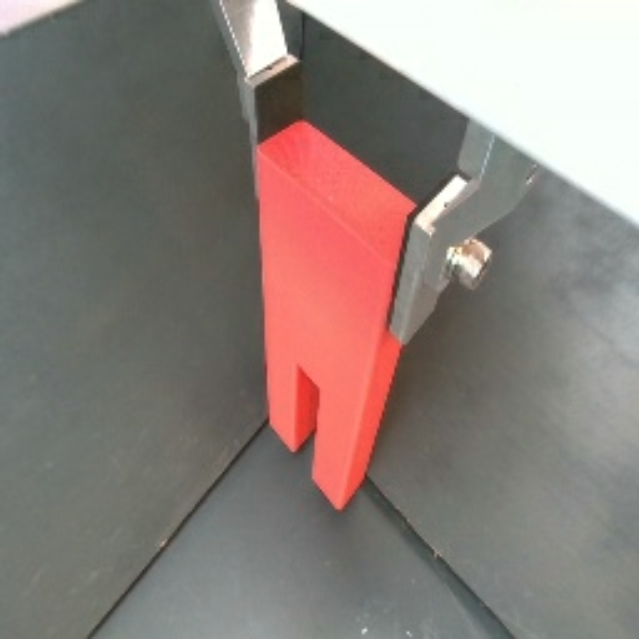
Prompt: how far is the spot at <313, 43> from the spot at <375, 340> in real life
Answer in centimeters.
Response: That's roughly 19.3 centimeters.

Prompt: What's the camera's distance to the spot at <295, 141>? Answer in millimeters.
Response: That's 152 millimeters.

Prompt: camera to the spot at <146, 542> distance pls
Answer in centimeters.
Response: Looks like 22.3 centimeters.

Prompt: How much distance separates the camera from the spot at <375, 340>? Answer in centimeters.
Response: Maybe 14.5 centimeters.

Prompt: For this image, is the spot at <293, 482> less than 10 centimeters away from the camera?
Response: no

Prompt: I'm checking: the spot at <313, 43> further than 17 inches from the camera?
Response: no

